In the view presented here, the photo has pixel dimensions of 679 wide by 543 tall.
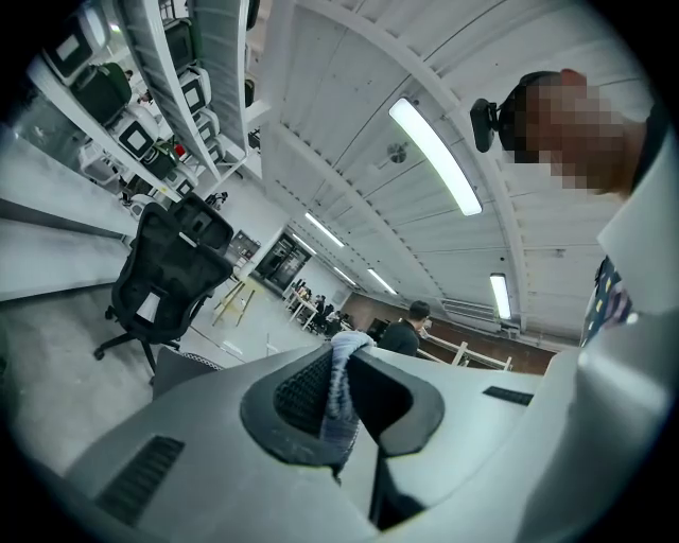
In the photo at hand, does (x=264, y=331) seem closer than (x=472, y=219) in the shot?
No

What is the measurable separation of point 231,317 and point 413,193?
132.27 inches

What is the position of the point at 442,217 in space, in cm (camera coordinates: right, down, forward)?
(148.1, -72.6, 197.5)

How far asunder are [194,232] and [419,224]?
8.965 feet

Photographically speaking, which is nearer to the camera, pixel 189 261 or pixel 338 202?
pixel 189 261

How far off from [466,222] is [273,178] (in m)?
4.505

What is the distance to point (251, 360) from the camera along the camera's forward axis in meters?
1.698

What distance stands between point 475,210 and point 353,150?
171.7cm

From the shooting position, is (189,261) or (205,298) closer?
(189,261)

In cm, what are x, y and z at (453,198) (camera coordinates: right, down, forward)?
(142.6, -87.1, 163.7)

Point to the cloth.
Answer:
(343,395)

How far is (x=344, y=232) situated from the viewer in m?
4.279

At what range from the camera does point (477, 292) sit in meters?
2.624

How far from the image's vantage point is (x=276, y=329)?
3260mm

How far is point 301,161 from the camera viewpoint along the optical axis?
108.42 inches

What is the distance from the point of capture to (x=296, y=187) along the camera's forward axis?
3.743 metres

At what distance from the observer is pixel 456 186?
44.91 inches

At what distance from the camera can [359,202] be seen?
2685mm
